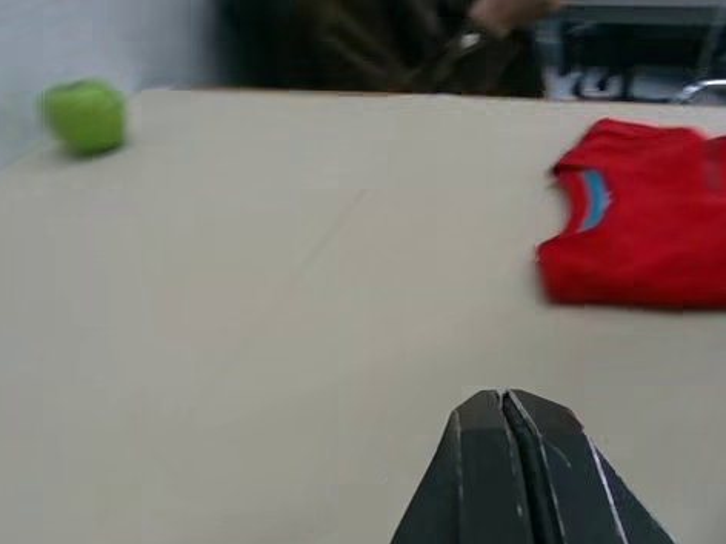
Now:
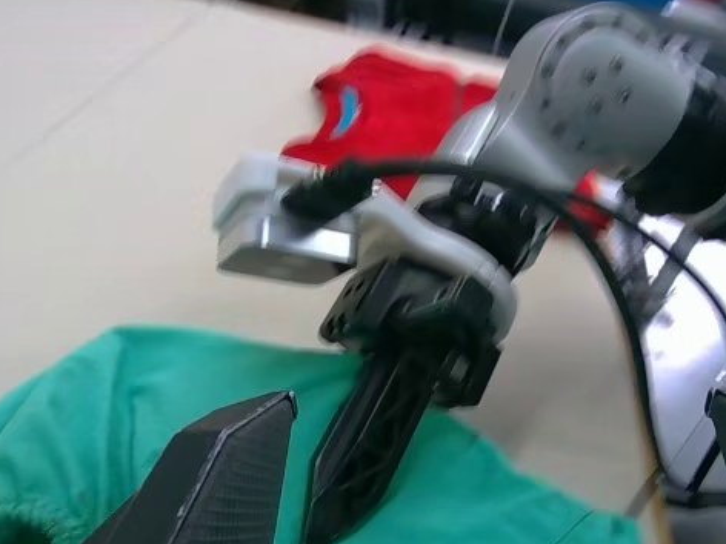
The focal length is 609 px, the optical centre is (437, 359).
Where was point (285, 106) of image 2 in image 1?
[529, 197]
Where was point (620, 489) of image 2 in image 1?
out of view
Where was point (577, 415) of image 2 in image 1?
out of view
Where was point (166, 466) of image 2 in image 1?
on the gripper
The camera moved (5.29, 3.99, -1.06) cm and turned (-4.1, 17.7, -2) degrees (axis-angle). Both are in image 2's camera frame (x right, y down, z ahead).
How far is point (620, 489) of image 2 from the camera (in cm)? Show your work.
In image 1: out of view, so can't triangulate
Depth by eye: about 26.6 cm
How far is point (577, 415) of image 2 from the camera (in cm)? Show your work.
In image 1: out of view, so can't triangulate
Depth by eye: about 29.7 cm
